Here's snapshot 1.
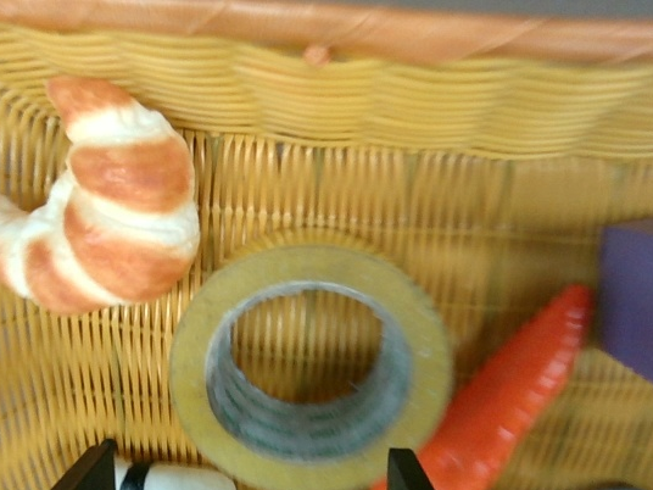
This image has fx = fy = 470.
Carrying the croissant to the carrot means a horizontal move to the right in the frame.
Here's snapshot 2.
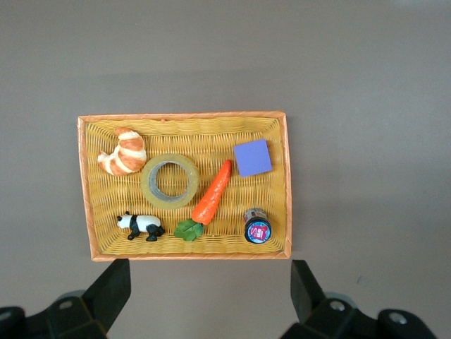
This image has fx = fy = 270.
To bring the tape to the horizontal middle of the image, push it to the right.
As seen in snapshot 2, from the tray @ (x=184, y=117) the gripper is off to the right.
